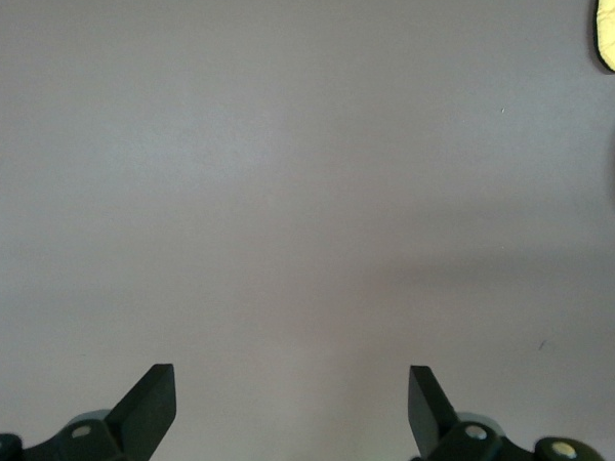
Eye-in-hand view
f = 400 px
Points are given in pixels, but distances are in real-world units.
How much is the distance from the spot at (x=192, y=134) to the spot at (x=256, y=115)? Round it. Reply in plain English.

4 in or so.

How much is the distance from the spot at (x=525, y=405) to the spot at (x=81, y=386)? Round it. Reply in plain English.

30 in or so.

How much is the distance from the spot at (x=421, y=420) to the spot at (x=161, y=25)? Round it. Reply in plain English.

25 in or so.

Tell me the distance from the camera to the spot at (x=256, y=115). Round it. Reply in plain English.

It's roughly 24 in from the lens.

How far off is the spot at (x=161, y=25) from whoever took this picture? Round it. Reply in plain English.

23 in or so.

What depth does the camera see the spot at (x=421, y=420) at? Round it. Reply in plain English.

The spot at (x=421, y=420) sits about 5 in away.

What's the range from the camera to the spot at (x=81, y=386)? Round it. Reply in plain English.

About 27 in from the camera.

